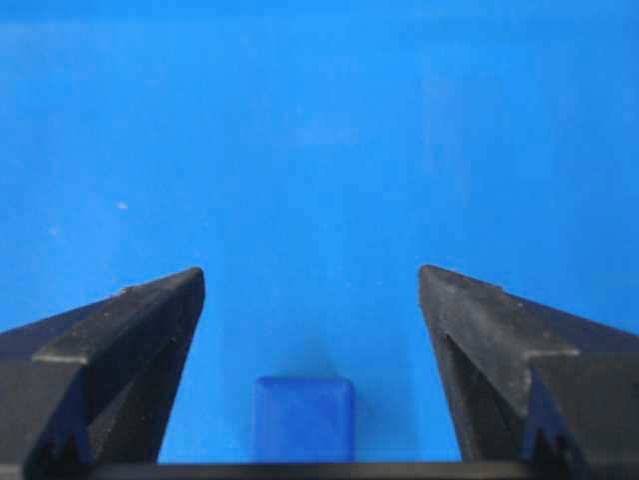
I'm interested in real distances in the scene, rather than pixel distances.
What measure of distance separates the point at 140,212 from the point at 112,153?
31 millimetres

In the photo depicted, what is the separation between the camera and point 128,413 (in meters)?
0.123

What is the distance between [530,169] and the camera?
0.303 m

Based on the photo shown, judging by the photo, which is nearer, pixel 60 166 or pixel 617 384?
pixel 617 384

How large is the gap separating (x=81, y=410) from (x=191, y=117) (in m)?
0.229

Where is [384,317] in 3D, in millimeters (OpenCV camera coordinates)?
(31, 30, 288)

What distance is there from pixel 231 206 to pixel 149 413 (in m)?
0.179

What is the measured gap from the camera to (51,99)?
30.4cm

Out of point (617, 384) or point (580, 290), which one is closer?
point (617, 384)

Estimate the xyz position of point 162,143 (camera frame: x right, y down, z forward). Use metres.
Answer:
(-0.071, -0.049, 0.301)

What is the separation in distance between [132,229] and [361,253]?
10.4 centimetres

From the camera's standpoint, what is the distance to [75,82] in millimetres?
306

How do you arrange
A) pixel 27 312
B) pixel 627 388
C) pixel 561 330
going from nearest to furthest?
pixel 627 388 → pixel 561 330 → pixel 27 312

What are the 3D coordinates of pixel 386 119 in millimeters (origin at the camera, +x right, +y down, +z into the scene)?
(34, -61, 306)

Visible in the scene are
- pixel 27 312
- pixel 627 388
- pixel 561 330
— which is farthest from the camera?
pixel 27 312

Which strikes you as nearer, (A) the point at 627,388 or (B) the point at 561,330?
(A) the point at 627,388

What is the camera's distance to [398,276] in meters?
0.292

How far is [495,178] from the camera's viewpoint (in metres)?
0.302

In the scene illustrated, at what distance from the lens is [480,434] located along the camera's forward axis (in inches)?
4.69

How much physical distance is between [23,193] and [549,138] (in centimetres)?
24.4

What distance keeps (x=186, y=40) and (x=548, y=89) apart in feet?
0.574

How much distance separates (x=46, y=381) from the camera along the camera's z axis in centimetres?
8.4

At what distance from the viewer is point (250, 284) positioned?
11.37 inches
